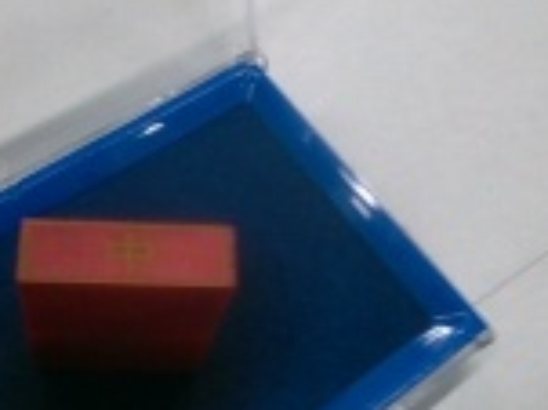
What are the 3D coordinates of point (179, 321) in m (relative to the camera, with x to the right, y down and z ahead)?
(-0.016, 0.019, 0.130)

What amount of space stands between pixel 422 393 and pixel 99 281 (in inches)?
3.07

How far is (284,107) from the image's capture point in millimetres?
187

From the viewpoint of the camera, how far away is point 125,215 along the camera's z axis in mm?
167

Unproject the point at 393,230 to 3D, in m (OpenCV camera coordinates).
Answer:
(0.026, 0.006, 0.177)

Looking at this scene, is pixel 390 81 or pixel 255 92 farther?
pixel 390 81

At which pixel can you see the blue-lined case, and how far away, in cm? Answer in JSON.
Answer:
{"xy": [339, 404], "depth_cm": 15.6}

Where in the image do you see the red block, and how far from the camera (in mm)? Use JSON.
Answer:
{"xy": [128, 292], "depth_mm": 119}

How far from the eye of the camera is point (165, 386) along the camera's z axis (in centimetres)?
15.1

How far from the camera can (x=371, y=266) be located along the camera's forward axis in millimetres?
173

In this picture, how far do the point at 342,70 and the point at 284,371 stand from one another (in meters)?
0.093

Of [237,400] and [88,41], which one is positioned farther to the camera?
[88,41]

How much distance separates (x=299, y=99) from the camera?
0.687ft

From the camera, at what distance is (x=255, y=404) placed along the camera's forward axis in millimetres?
153

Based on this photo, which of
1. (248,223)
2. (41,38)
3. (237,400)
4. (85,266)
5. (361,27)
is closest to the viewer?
(85,266)

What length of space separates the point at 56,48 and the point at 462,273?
0.117 meters

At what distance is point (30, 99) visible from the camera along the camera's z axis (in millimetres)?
194

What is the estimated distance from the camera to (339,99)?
0.696ft

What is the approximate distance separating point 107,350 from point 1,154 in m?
0.068
